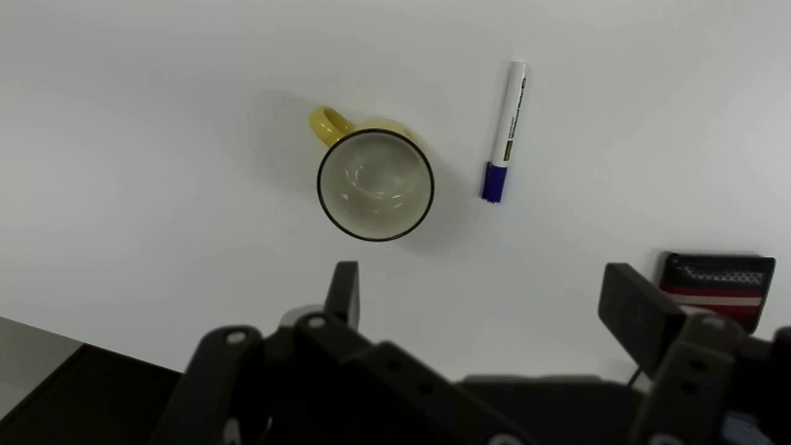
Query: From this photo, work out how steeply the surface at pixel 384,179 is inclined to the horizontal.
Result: 2 degrees
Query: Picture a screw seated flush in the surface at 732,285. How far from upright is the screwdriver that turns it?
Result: 15 degrees
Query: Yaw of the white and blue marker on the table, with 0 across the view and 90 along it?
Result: 83 degrees
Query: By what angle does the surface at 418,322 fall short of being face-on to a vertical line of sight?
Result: 0 degrees
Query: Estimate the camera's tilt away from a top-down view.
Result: 23 degrees
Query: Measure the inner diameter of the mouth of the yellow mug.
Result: 9.0 centimeters
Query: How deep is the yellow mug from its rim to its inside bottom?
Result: 7.9 centimeters
